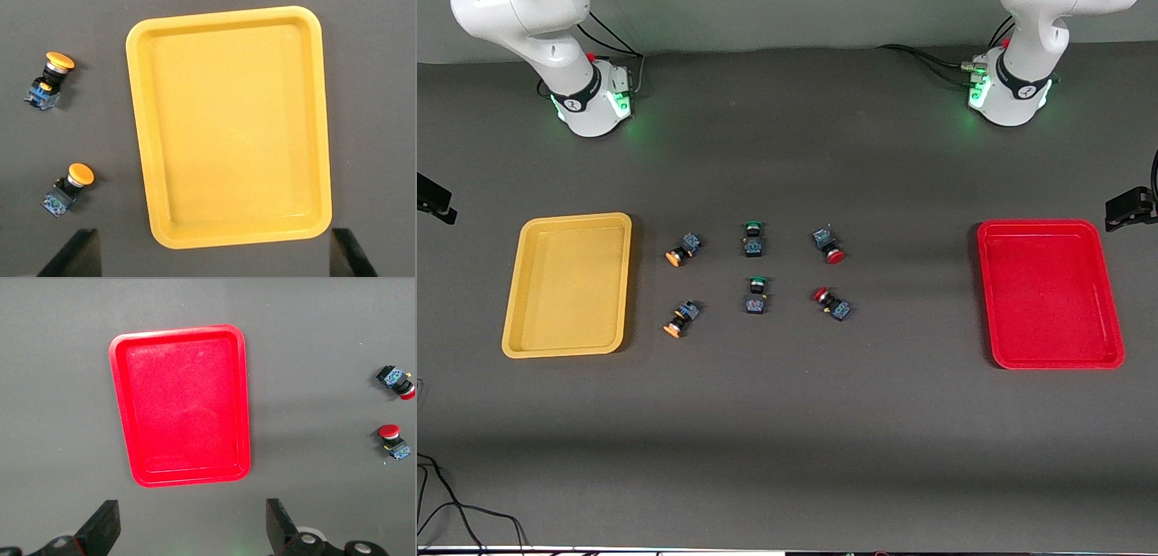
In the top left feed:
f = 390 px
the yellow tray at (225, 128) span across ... 266 mm
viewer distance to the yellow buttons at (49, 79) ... 544 mm
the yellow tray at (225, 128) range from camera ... 576 mm
